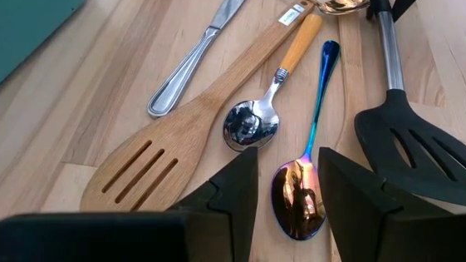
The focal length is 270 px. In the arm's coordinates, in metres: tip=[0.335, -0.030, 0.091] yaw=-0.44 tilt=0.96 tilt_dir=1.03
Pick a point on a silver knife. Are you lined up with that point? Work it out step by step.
Silver knife: pixel (168, 95)
Going straight down, the gripper lands at: (261, 218)
Gap right in the image ~ -0.079 m
Gap up in the image ~ 0.093 m
Image right, in the arm's axes = (cos(yaw), sin(yaw)) = (cos(-0.44), sin(-0.44)) = (0.905, -0.426)
Image up, in the arm's axes = (-sin(yaw), cos(yaw)) = (0.426, 0.905)
Move = gap right * image right + gap up * image up = -0.079 * (0.905, -0.426) + 0.093 * (0.426, 0.905) = (-0.032, 0.118) m
Goal = tip + move = (0.335, -0.030) + (-0.032, 0.118) = (0.303, 0.088) m
Distance to move = sqrt((-0.032)**2 + 0.118**2) = 0.122 m
Lined up (within 0.02 m)? 0.122 >= 0.02, so no
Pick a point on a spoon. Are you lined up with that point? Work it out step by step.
Spoon: pixel (295, 190)
Going straight down, the gripper lands at: (261, 218)
Gap right in the image ~ 0.021 m
Gap up in the image ~ 0.013 m
Image right, in the arm's axes = (cos(yaw), sin(yaw)) = (cos(-0.44), sin(-0.44)) = (0.905, -0.426)
Image up, in the arm's axes = (-sin(yaw), cos(yaw)) = (0.426, 0.905)
Move = gap right * image right + gap up * image up = 0.021 * (0.905, -0.426) + 0.013 * (0.426, 0.905) = (0.025, 0.003) m
Goal = tip + move = (0.335, -0.030) + (0.025, 0.003) = (0.360, -0.027) m
Distance to move = sqrt(0.025**2 + 0.003**2) = 0.025 m
Lined up (within 0.02 m)? 0.025 >= 0.02, so no
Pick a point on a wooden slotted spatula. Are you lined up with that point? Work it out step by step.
Wooden slotted spatula: pixel (140, 179)
Going straight down, the gripper lands at: (261, 218)
Gap right in the image ~ -0.083 m
Gap up in the image ~ 0.019 m
Image right, in the arm's axes = (cos(yaw), sin(yaw)) = (cos(-0.44), sin(-0.44)) = (0.905, -0.426)
Image up, in the arm's axes = (-sin(yaw), cos(yaw)) = (0.426, 0.905)
Move = gap right * image right + gap up * image up = -0.083 * (0.905, -0.426) + 0.019 * (0.426, 0.905) = (-0.067, 0.053) m
Goal = tip + move = (0.335, -0.030) + (-0.067, 0.053) = (0.268, 0.023) m
Distance to move = sqrt((-0.067)**2 + 0.053**2) = 0.085 m
Lined up (within 0.02 m)? 0.085 >= 0.02, so no
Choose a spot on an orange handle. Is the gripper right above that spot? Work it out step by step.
Orange handle: pixel (310, 26)
Going straight down, the gripper lands at: (261, 218)
Gap right in the image ~ 0.048 m
Gap up in the image ~ 0.191 m
Image right, in the arm's axes = (cos(yaw), sin(yaw)) = (cos(-0.44), sin(-0.44)) = (0.905, -0.426)
Image up, in the arm's axes = (-sin(yaw), cos(yaw)) = (0.426, 0.905)
Move = gap right * image right + gap up * image up = 0.048 * (0.905, -0.426) + 0.191 * (0.426, 0.905) = (0.125, 0.152) m
Goal = tip + move = (0.335, -0.030) + (0.125, 0.152) = (0.460, 0.122) m
Distance to move = sqrt(0.125**2 + 0.152**2) = 0.197 m
Lined up (within 0.02 m)? 0.197 >= 0.02, so no
